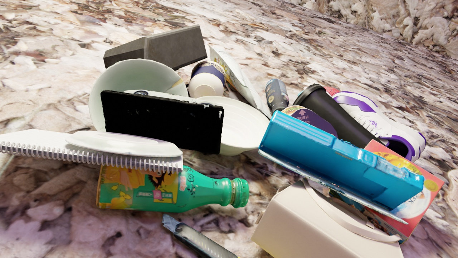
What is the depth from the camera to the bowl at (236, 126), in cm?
64.5
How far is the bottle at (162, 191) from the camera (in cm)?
47.1
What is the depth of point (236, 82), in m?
0.801
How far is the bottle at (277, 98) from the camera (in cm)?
83.7
